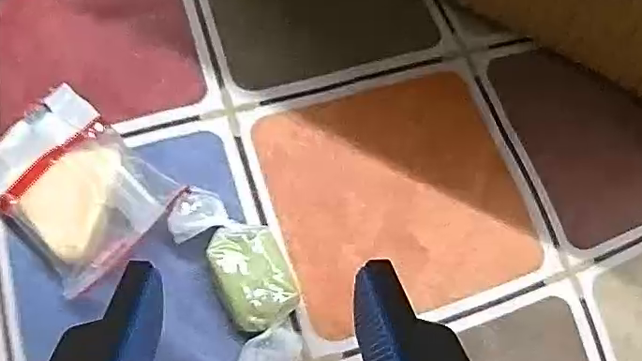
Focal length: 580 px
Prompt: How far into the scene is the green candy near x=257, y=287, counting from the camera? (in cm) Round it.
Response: The depth of the green candy near x=257, y=287 is 13 cm.

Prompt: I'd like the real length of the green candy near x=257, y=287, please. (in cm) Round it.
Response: Along its longest axis, the green candy near x=257, y=287 measures 3 cm.

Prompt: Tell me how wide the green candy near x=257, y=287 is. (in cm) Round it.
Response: The width across the green candy near x=257, y=287 works out to 2 cm.

